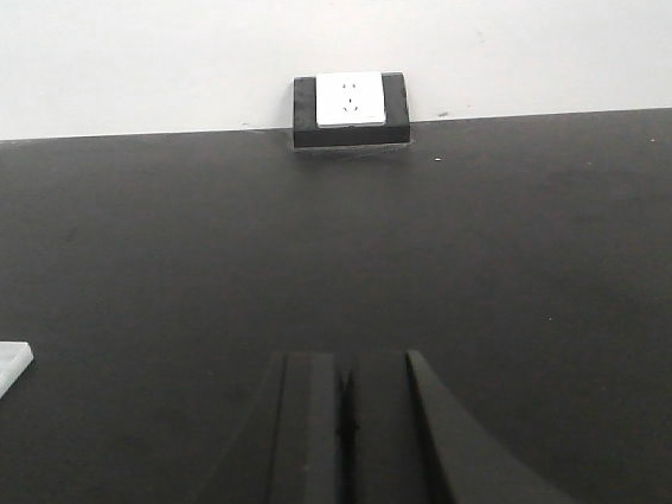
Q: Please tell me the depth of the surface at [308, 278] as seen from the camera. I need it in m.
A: About 0.442m
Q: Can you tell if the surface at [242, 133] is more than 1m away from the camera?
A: No
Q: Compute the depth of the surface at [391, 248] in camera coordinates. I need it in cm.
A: About 47.2cm
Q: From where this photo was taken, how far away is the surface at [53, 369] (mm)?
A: About 368mm
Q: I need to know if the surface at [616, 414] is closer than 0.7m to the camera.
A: Yes
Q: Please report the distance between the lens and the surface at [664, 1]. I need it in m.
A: About 0.731m
